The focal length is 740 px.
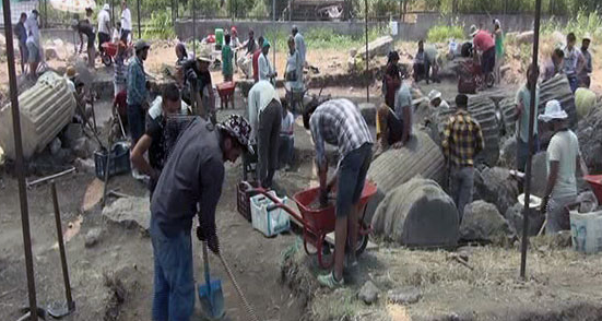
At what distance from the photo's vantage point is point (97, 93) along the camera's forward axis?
55.6ft

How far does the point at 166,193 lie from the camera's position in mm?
4874

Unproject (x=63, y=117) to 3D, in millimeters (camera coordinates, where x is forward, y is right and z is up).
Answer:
(10518, -3334, 606)

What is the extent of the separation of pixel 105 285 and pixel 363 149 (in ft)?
8.16

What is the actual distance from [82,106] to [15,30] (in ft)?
25.9

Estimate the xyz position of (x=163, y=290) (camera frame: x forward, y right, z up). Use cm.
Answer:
(524, -97, -92)

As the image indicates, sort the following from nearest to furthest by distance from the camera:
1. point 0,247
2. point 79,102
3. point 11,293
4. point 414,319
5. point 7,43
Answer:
point 7,43, point 414,319, point 11,293, point 0,247, point 79,102

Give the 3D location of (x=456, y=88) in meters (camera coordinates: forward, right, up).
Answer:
(17.13, 3.60, 1.66)

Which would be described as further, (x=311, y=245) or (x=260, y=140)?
(x=260, y=140)

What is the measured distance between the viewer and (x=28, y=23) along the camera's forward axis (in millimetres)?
17375

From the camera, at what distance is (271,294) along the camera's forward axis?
6376 millimetres

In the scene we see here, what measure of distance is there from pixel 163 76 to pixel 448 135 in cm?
1050

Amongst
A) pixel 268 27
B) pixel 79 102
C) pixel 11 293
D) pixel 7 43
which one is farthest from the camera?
pixel 268 27

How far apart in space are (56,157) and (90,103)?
2.22 metres

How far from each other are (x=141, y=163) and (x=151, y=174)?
0.22 m

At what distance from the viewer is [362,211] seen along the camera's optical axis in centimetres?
598

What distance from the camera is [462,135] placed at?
7.83m

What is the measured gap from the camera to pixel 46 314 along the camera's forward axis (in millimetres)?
5669

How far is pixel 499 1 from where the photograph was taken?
23.4m

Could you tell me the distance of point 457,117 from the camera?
309 inches

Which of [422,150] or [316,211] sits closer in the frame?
[316,211]

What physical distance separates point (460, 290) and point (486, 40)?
11.5 meters

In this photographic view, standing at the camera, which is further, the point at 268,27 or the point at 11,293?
the point at 268,27
